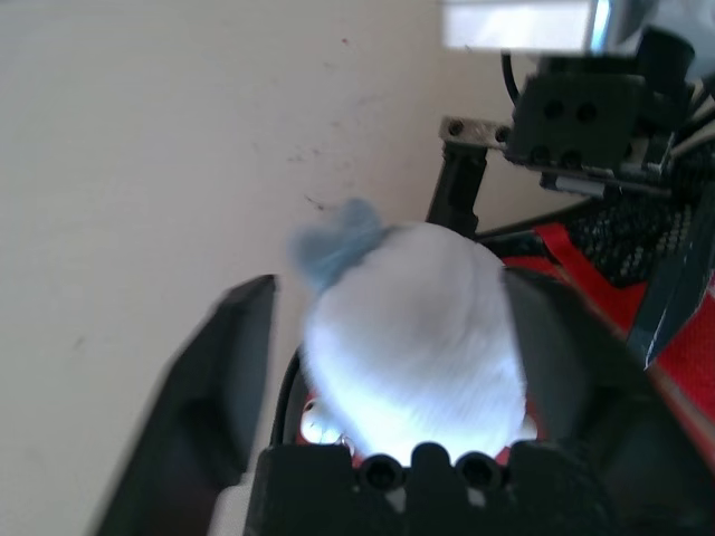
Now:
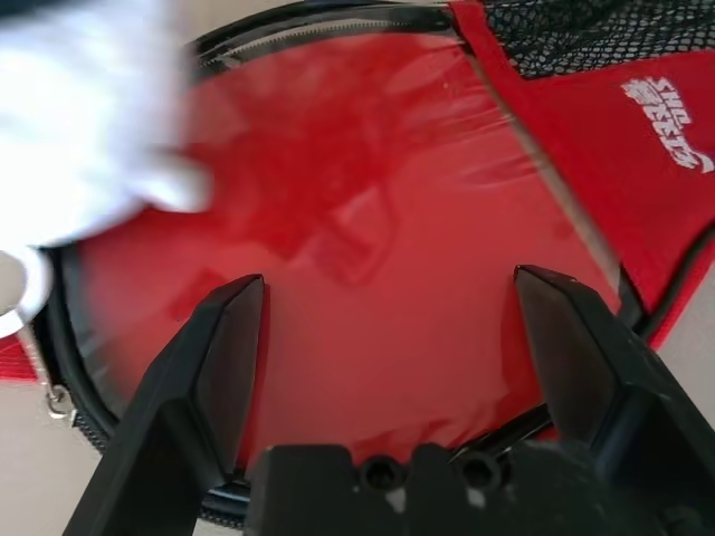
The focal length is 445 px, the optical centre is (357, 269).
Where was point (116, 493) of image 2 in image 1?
on the gripper
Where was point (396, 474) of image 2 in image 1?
on the gripper
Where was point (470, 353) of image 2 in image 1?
out of view
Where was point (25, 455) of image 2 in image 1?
out of view
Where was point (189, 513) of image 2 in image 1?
on the gripper
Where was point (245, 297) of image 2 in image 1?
on the gripper
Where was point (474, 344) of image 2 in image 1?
out of view
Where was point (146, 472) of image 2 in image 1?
on the gripper
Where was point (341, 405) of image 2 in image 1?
out of view
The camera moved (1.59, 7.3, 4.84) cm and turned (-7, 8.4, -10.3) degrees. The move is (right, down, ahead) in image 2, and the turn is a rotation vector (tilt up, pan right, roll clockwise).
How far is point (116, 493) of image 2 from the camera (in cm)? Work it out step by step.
Match in image 1: it moves with the camera, so can't triangulate
Depth ~ 6.2 cm
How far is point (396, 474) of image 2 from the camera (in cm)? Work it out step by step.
Match in image 1: it moves with the camera, so can't triangulate
Depth ~ 6.2 cm
